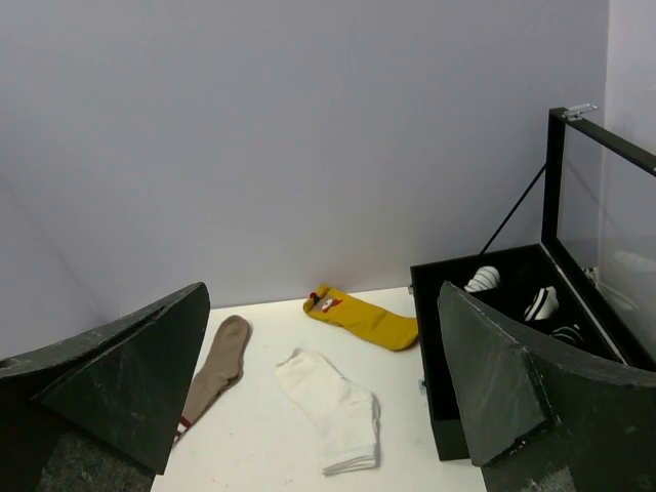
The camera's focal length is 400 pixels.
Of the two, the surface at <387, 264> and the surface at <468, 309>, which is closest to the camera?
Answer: The surface at <468, 309>.
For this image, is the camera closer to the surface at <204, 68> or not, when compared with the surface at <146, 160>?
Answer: Yes.
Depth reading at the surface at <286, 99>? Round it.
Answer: Roughly 68 cm.
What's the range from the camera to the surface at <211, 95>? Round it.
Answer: Roughly 70 cm.
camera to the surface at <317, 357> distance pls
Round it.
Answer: Roughly 74 cm.
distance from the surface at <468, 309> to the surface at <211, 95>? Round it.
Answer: Roughly 69 cm.
